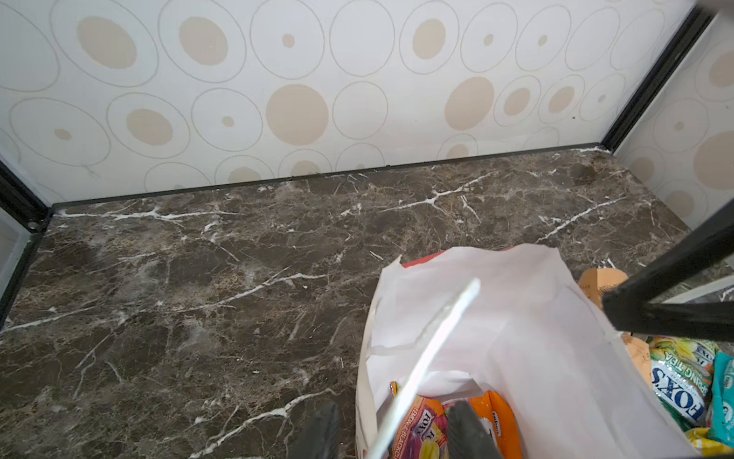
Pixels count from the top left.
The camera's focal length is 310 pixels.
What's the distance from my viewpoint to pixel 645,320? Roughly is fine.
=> Around 12 cm
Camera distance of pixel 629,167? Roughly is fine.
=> Around 74 cm
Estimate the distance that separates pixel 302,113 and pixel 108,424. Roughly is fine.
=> Around 47 cm
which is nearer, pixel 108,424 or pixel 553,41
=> Pixel 108,424
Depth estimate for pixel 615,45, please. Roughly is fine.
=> Around 60 cm
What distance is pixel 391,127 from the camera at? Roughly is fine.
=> Around 62 cm
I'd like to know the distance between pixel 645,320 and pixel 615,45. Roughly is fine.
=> Around 72 cm
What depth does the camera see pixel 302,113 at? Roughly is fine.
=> Around 56 cm
